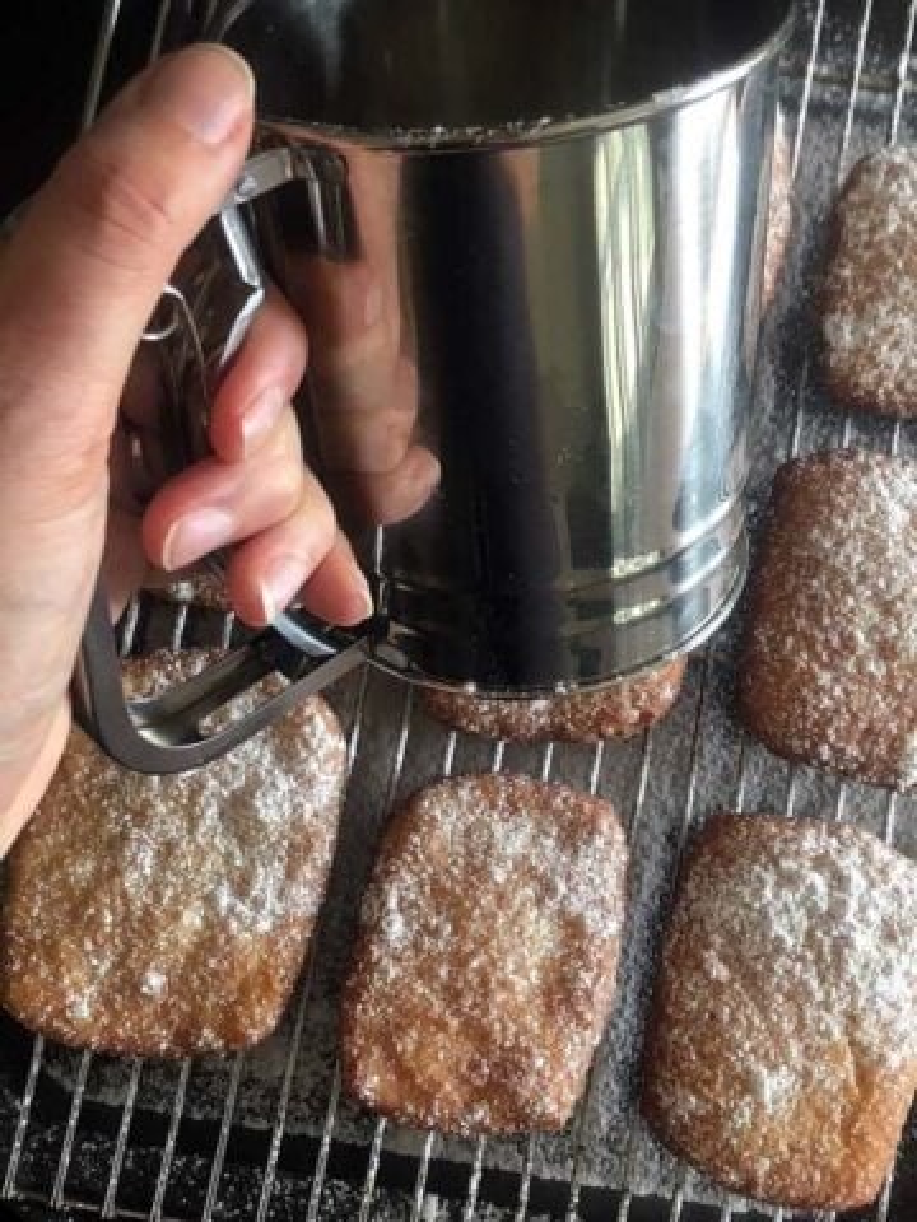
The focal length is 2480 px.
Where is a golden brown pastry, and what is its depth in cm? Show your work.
Location: (485, 955)
Opposite edges: (439, 1126), (533, 782)
Size in the image = √((533 − 439)² + (1126 − 782)²) = 357 px
Real size ≈ 7.5 cm
Distance from the camera = focal length × real size ÷ size in the image = 2480 × 7.5 ÷ 357 = 52.1 cm
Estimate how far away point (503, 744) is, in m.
0.56
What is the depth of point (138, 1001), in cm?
52.6
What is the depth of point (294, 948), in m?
0.53
